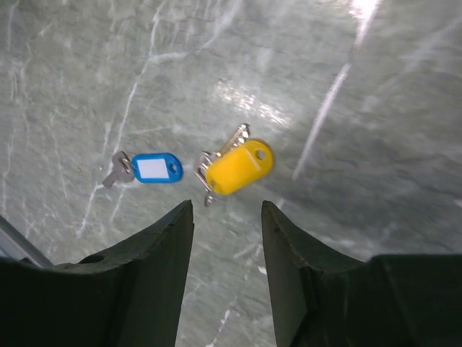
[request] Suppose someone nudged the silver key at (x=123, y=171) farther from the gripper. In the camera's view, would it shift right or left?
[reply] left
[request] If a push sent the yellow tag at (x=247, y=163) sliding away from the blue-tagged key at (x=159, y=168), which direction would it head from the camera's viewpoint, left or right?
[reply] right
[request] In the camera's view, shifting the gripper which way, left or right, would widen the sideways gap to the blue-tagged key at (x=159, y=168)?
[reply] right
[request] A vertical partition drawn in the image halfway between the yellow tag at (x=247, y=163) and the silver key at (x=123, y=171) splits the picture in two. Which part holds the silver key at (x=123, y=171): left or right?
[reply] left
